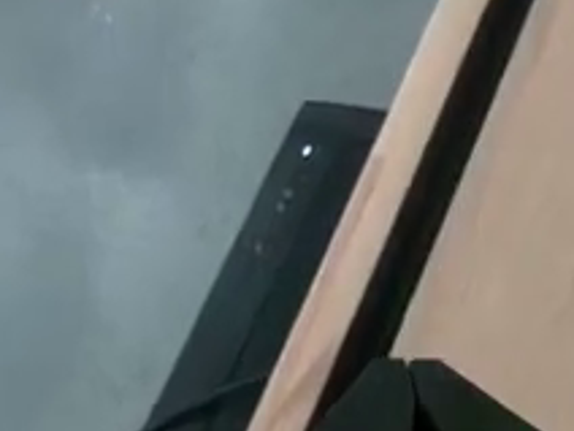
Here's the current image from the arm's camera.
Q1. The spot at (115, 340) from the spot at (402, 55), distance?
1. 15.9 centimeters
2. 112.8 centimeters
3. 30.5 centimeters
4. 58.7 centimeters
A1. 4

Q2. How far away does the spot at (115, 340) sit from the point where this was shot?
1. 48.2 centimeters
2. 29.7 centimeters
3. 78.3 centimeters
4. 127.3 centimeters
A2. 4

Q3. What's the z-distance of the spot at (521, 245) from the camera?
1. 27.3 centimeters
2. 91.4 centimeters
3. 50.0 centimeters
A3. 1

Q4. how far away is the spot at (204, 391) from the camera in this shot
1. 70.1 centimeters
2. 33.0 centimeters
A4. 1

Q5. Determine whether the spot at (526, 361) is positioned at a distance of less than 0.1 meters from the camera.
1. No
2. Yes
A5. 1

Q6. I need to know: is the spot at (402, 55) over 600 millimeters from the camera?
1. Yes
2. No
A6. 1

